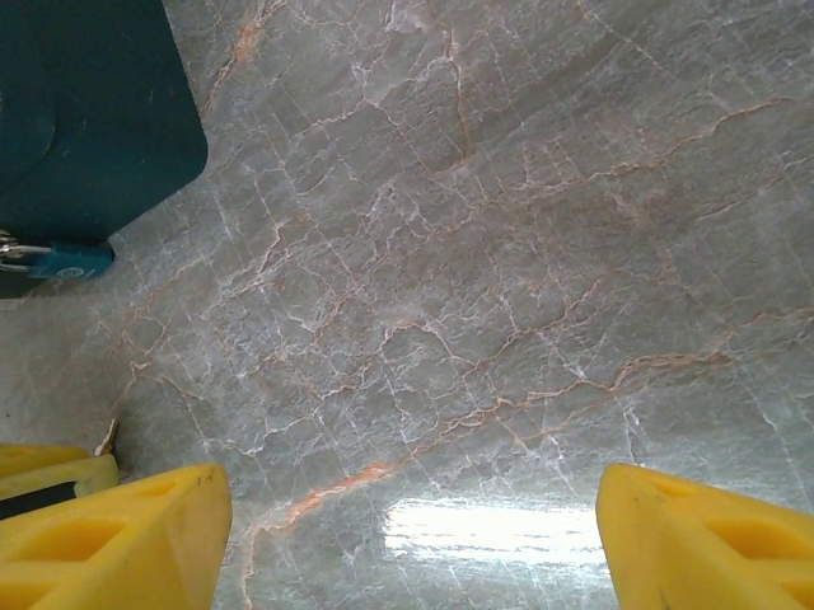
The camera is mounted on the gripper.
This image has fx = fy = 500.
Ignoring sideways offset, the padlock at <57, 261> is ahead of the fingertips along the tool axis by 12.7 cm.
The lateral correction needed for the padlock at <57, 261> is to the left.
